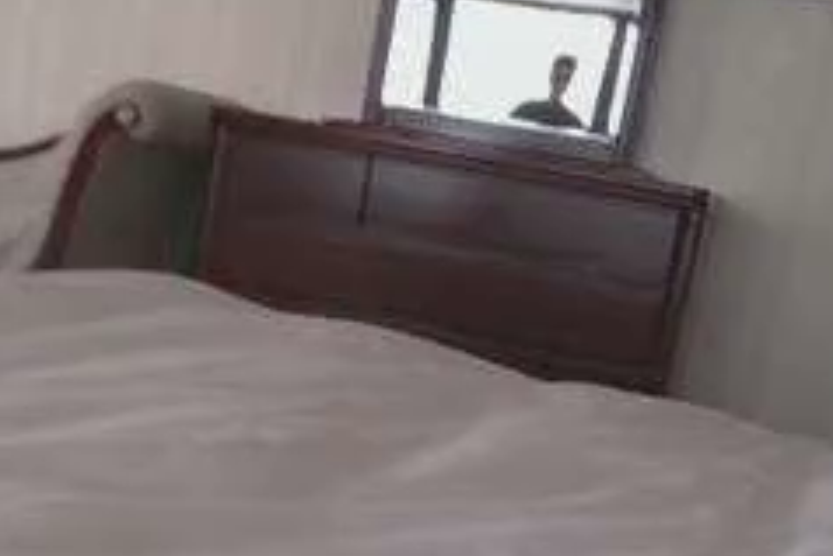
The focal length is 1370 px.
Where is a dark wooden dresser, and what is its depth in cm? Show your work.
Pixel: (533, 260)
Endpoints: (211, 195), (688, 294)
Size in the image = √((688 − 211)² + (294 − 195)²) = 487 px
Physical size ≈ 113.1 cm
Depth = focal length × physical size / size in the image = 1370 × 113.1 / 487 = 318.2 cm
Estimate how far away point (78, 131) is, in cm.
307.0
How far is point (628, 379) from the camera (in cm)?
303.1
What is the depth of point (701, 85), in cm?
336.1
